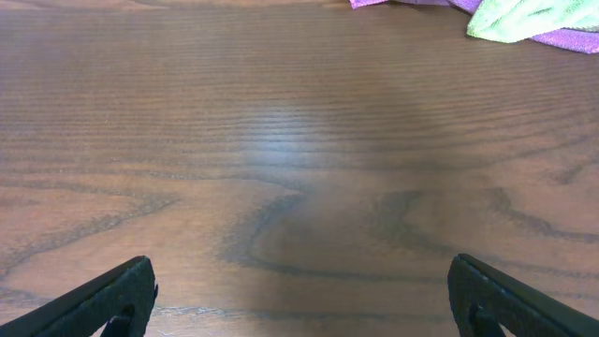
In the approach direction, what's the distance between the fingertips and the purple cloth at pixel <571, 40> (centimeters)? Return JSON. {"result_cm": 20.4}
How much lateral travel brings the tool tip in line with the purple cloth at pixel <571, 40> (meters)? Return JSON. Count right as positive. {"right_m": 0.229}
